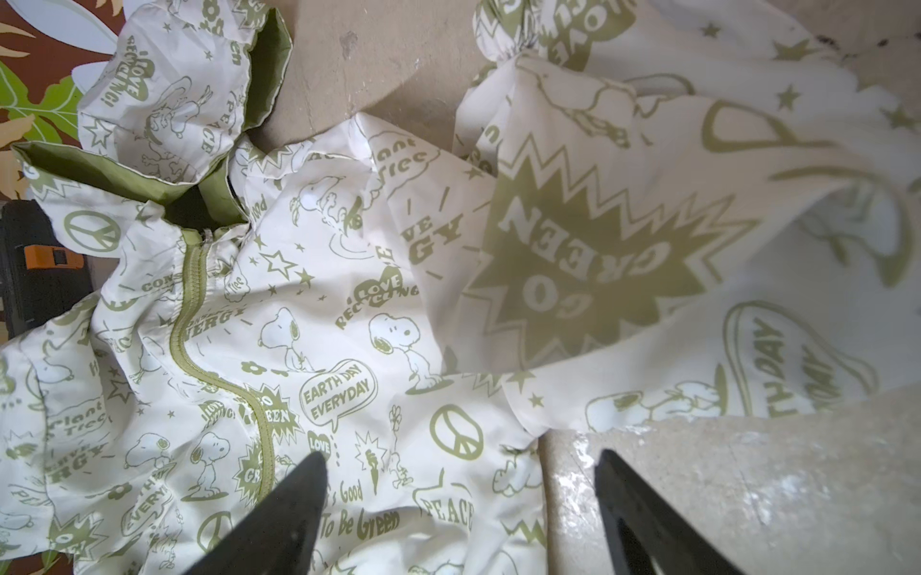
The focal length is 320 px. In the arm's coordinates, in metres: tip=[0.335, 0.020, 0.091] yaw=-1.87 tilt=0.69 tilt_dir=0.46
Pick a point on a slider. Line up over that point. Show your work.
Slider: at (206, 234)
Where the gripper would land: (523, 410)
Offset right in the picture ≈ -0.252 m
Offset up in the picture ≈ 0.092 m
Picture right, in the arm's axes = (cos(yaw), sin(yaw)) = (cos(-1.87), sin(-1.87)) = (-0.295, -0.956)
Picture up, in the arm's axes = (-sin(yaw), cos(yaw)) = (0.956, -0.295)
Move = offset right × picture right + offset up × picture up = -0.252 × (-0.295, -0.956) + 0.092 × (0.956, -0.295) = (0.162, 0.214) m
New position = tip + move = (0.335, 0.020) + (0.162, 0.214) = (0.497, 0.234) m
Distance to move = √(0.162² + 0.214²) = 0.268 m
Lined up to begin with (within 0.02 m)? 0.268 ≥ 0.02, so no
